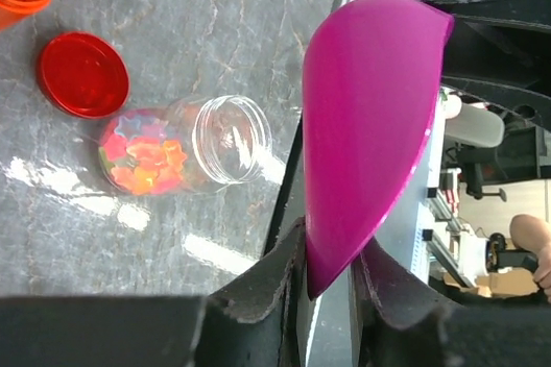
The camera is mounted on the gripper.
measured fingertip distance to the round red lid: 0.27m
the glossy purple plastic scoop at pixel (374, 55) along-axis distance ahead of gripper: 0.02m
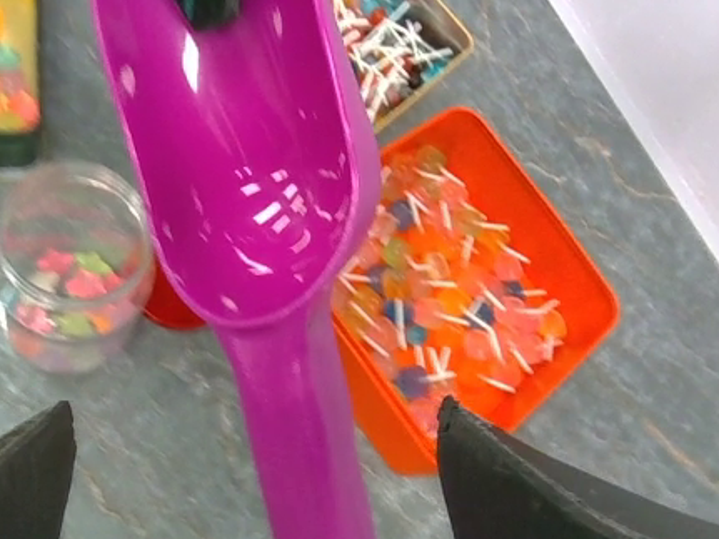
measured fingertip distance to the orange tray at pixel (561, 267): 0.38m
the scoop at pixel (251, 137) along-axis distance ahead of gripper: 0.07m
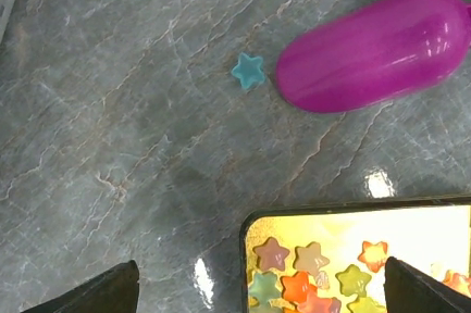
measured fingertip distance to the glossy purple plastic scoop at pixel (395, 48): 0.16m
